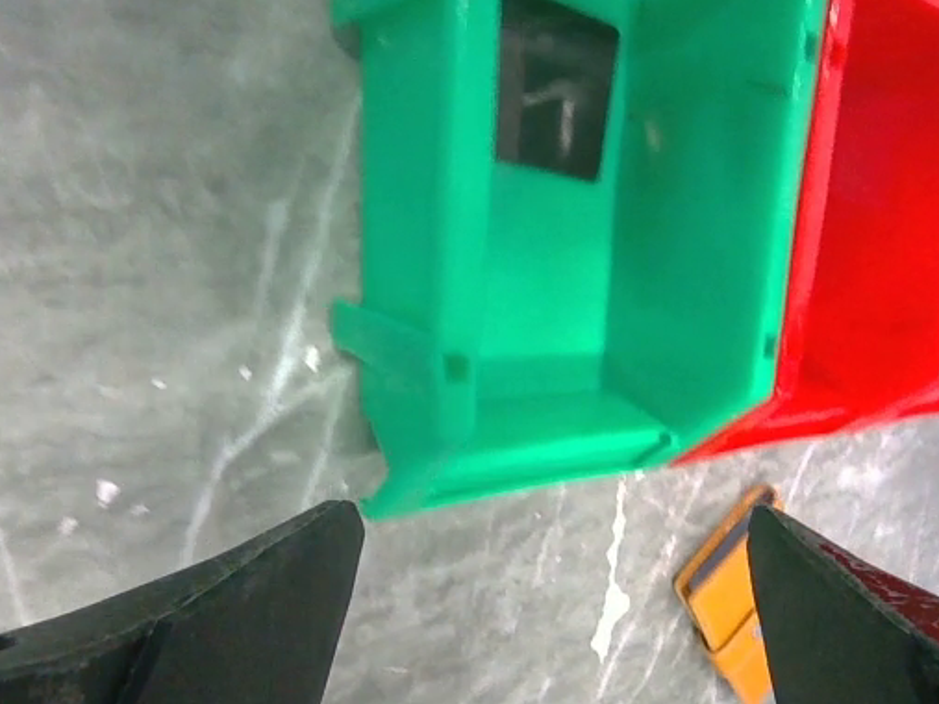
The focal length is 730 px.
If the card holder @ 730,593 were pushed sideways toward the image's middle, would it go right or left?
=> left
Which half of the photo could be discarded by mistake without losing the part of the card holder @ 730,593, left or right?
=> left
